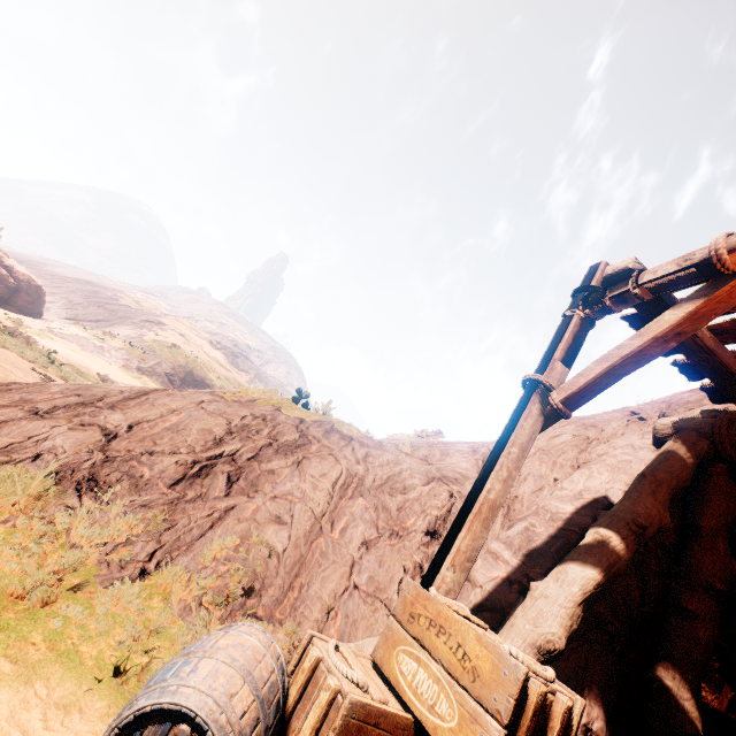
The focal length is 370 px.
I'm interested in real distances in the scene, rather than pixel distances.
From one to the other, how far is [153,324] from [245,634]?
168 ft

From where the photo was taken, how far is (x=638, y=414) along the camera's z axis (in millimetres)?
6754

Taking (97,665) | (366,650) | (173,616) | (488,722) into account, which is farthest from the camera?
(366,650)

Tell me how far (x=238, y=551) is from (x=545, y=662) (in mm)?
2897

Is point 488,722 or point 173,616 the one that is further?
point 173,616

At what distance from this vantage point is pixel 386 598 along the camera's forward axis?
418cm

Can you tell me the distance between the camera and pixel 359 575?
425 centimetres

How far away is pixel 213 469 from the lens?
14.3ft

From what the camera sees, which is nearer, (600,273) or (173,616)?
(173,616)

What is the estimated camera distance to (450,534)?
334 cm

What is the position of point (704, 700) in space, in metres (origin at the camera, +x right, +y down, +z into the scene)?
(3.81, 3.77, 4.17)

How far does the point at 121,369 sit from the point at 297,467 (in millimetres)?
30546

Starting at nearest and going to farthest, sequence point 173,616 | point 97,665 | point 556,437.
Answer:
point 97,665
point 173,616
point 556,437

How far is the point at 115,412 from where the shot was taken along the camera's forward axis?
4.46 metres

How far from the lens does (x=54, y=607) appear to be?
99.0 inches

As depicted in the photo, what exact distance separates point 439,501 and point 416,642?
10.8ft

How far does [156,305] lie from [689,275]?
76359mm

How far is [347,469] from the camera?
5449 millimetres

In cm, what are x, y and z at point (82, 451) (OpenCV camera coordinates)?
(-300, 88, 387)

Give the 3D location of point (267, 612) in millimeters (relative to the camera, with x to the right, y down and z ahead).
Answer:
(-942, 2287, 3443)

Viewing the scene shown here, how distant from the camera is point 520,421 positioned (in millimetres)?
3486

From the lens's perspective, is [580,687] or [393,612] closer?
[393,612]

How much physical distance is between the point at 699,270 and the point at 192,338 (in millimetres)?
56722
